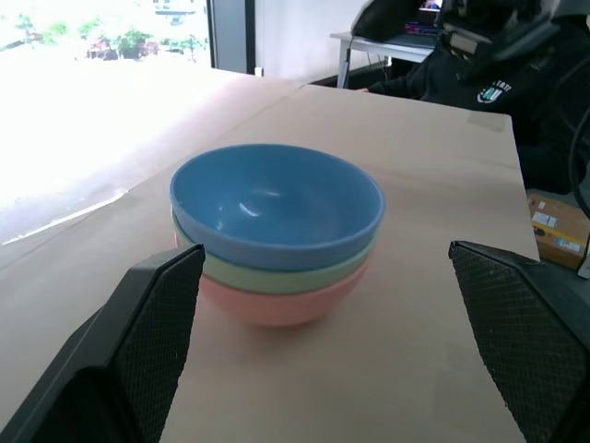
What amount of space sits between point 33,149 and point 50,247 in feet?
0.753

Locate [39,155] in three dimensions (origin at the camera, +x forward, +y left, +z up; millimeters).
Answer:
(446, 318, 84)

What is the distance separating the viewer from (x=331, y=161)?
0.277 metres

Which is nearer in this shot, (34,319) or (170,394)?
(170,394)

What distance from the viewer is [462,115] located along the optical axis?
0.653m

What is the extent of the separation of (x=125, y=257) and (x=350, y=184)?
0.191 meters

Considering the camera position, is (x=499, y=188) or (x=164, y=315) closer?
(x=164, y=315)

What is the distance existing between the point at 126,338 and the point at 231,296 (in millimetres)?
144

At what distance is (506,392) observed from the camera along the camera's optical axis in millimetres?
76

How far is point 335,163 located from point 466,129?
403 mm

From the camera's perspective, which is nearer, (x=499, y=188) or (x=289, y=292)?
(x=289, y=292)

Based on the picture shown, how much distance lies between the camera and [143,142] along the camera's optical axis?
0.487 meters

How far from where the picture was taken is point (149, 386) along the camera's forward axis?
0.067 metres

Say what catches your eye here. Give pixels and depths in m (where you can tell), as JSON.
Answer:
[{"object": "pink bowl", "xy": [277, 309], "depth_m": 0.204}, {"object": "green bowl", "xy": [277, 278], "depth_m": 0.189}, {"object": "cardboard box", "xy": [556, 231]}]

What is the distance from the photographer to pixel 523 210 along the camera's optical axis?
14.91 inches

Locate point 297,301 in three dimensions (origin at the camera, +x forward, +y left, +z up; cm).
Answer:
(20.1, -0.1, -4.3)

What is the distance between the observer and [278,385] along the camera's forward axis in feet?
0.676

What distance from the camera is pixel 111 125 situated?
0.532 m
